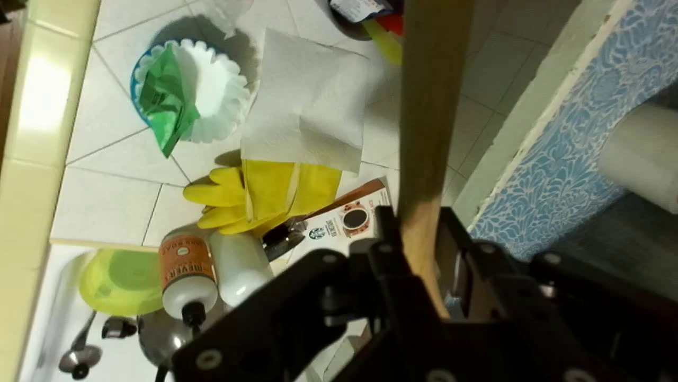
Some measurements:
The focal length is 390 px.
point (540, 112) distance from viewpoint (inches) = 9
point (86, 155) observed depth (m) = 0.47
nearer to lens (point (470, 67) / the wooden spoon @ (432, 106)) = wooden spoon @ (432, 106)
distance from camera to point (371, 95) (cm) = 59
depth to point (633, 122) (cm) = 25
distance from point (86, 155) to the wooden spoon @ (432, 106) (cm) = 49
